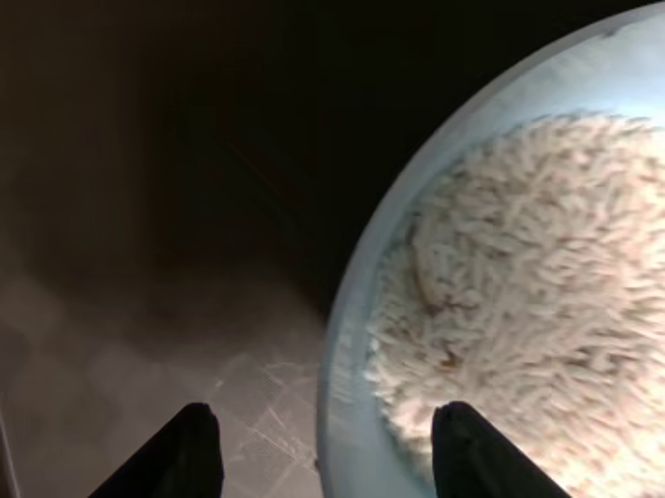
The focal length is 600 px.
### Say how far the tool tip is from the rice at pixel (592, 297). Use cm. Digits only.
6.8

